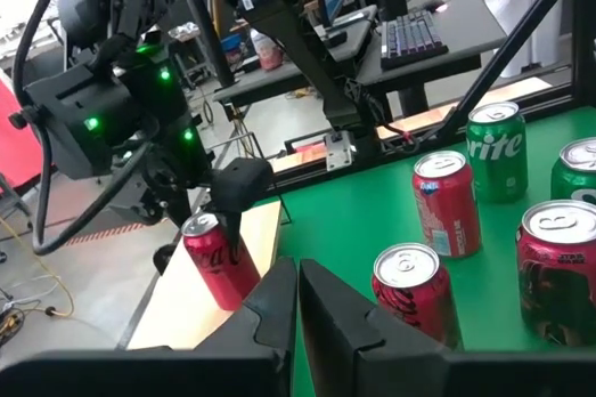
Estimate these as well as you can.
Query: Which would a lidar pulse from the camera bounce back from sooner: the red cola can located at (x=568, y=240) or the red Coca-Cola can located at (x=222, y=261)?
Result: the red cola can
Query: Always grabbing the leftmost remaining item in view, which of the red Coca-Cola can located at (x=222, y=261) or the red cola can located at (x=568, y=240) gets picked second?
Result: the red cola can
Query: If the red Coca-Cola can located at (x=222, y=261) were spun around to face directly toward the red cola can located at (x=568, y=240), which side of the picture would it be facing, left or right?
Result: right
